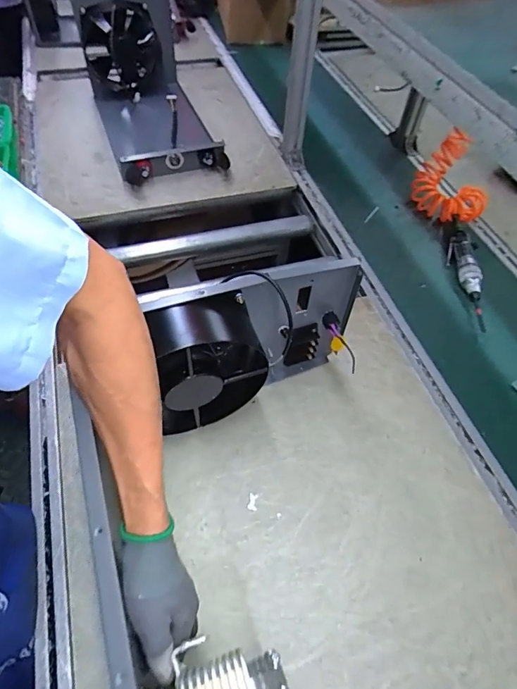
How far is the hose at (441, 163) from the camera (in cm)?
98.5
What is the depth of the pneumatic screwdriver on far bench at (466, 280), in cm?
87.6
